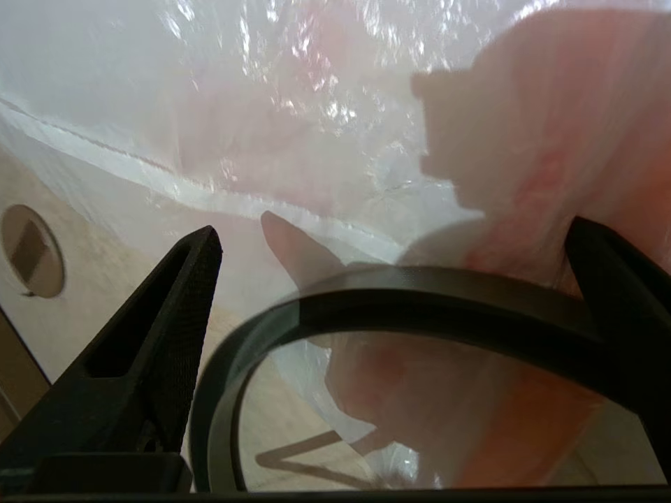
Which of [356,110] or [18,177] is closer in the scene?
[356,110]

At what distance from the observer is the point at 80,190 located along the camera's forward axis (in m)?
0.27

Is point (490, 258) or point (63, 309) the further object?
point (63, 309)

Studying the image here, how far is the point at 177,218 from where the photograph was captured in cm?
22.8

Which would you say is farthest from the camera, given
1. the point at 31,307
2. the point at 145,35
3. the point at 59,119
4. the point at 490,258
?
the point at 31,307

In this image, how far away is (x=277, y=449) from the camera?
21.8 centimetres

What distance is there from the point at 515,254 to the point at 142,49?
179 mm

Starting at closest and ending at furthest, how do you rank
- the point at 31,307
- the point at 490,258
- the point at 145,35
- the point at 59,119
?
the point at 490,258 → the point at 145,35 → the point at 59,119 → the point at 31,307

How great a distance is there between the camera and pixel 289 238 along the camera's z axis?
0.16 metres

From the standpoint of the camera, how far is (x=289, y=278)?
0.17m

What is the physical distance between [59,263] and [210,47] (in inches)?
7.72

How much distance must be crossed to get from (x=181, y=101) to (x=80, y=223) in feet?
0.42

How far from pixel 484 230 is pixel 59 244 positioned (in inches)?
10.70

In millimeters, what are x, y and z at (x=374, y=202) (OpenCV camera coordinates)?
(12, -15, 143)

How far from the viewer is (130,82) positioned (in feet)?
0.70

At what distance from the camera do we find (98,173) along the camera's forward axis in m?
0.25

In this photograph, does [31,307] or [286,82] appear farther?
[31,307]

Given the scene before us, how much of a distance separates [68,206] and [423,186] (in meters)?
0.23

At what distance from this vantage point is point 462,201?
0.13 m

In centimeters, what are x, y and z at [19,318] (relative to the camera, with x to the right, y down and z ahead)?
(-23.5, 5.0, 34.4)

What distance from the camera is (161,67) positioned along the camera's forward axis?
20.2cm

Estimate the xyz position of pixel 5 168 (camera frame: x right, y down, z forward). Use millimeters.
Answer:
(-208, -52, 293)

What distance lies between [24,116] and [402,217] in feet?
0.80
